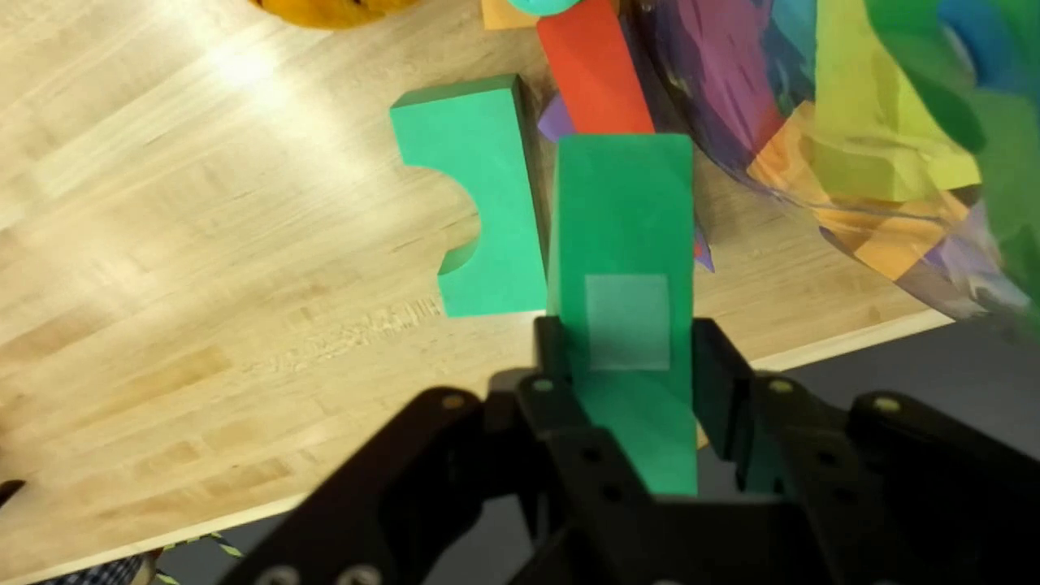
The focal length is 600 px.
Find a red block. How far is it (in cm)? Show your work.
Position in the image: (596, 70)
Edge pixels: (557, 87), (632, 61)
Size in pixels = √((632 - 557)² + (87 - 61)²) = 79 px
Real size ≈ 3.8 cm
Depth = focal length × real size / size in pixels = 600 × 3.8 / 79 = 28.9 cm
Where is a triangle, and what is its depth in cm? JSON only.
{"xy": [626, 210], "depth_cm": 15.7}
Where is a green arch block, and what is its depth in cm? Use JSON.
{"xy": [495, 196], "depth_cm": 37.4}
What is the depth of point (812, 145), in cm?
23.2
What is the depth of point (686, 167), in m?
0.16
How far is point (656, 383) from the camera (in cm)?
15.5
